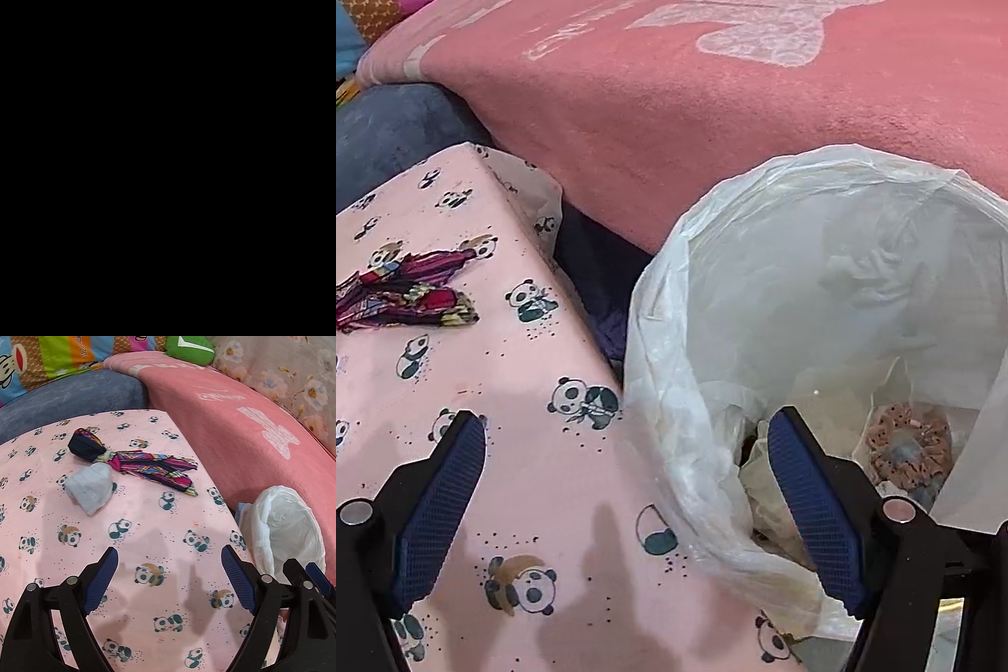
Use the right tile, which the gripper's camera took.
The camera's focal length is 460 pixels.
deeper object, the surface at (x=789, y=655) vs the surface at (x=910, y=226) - the surface at (x=910, y=226)
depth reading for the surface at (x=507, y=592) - 17.1 cm
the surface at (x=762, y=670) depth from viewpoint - 14.0 cm
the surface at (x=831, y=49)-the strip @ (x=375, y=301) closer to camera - the strip @ (x=375, y=301)
